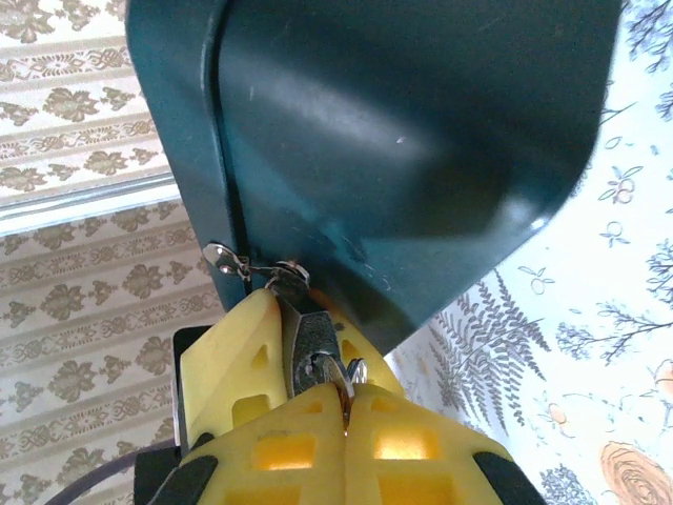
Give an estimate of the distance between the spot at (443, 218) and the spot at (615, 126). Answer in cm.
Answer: Approximately 11 centimetres.
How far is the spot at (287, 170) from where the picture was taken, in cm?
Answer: Approximately 7 centimetres.
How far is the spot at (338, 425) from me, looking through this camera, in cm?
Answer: Approximately 7 centimetres.
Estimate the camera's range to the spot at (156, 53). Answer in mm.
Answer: Approximately 61 millimetres.
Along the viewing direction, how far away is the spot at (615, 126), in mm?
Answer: Approximately 138 millimetres.
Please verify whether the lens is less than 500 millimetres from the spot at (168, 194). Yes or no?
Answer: No.
